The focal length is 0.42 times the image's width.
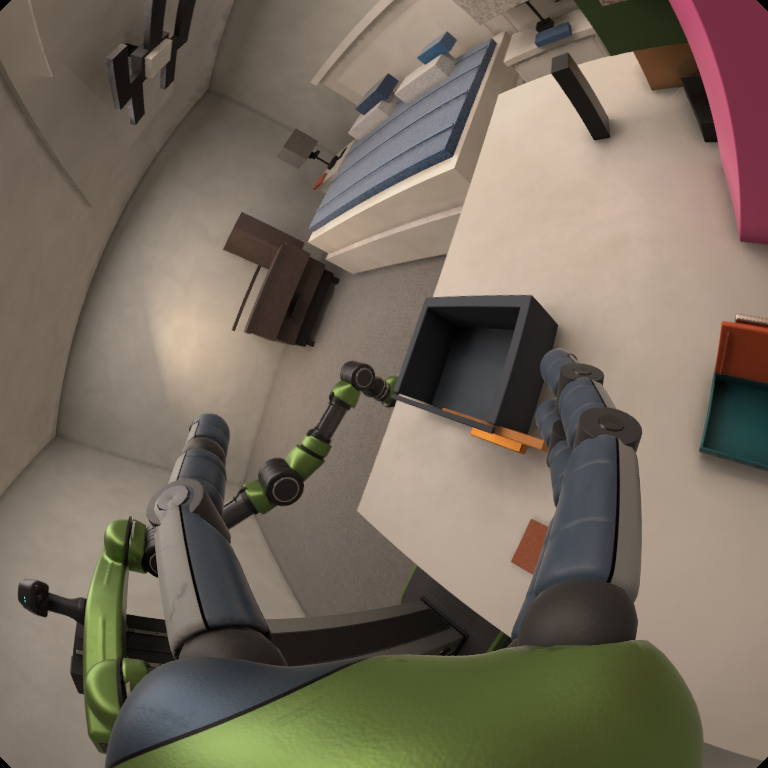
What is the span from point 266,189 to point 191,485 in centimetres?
447.1

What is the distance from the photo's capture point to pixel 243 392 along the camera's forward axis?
12.562ft

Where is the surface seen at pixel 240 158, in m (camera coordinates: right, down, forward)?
(-1.843, -2.896, 3.152)

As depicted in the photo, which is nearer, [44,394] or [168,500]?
[168,500]

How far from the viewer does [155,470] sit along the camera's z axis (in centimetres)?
320.2

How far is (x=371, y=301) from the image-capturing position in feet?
8.531

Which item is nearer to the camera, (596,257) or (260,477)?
(596,257)

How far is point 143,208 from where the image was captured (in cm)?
265.4

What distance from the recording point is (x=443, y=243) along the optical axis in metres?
1.853

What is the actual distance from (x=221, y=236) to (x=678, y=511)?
4293 mm

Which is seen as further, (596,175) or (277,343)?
(277,343)

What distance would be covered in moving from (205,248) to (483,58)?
11.287 feet

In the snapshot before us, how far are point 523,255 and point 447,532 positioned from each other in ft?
1.673

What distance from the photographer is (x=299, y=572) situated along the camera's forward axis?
2.270m

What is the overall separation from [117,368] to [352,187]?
10.641 ft

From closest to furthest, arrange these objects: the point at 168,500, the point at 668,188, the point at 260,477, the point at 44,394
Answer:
the point at 168,500
the point at 668,188
the point at 260,477
the point at 44,394

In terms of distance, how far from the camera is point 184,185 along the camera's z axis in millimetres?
2865

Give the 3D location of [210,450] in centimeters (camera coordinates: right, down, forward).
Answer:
(-6.2, 2.4, 10.3)

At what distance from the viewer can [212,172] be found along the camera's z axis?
9.881 feet

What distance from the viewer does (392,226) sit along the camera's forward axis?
1948mm

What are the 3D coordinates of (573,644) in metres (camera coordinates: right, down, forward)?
(0.024, 0.033, 0.026)

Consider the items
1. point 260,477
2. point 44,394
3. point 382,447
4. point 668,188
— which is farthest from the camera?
point 44,394

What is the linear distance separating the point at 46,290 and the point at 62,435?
203.5 cm
